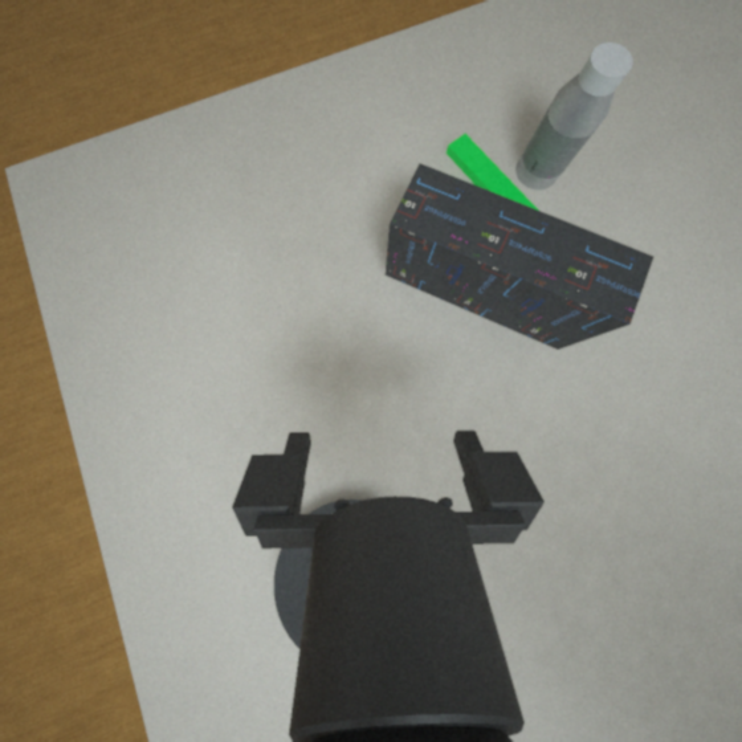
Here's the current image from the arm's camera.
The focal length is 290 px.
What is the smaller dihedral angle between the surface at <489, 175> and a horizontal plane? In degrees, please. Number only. 0
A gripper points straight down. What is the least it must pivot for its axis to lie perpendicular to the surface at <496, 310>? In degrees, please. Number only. 90
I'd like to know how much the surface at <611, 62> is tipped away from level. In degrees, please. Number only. 0
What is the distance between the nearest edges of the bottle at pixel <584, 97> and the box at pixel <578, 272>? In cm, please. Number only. 9.6
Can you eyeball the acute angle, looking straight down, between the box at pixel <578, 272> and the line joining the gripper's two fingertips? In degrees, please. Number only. 25
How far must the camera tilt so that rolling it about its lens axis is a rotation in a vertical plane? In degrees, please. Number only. 82
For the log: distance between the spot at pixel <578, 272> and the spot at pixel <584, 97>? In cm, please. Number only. 14.5
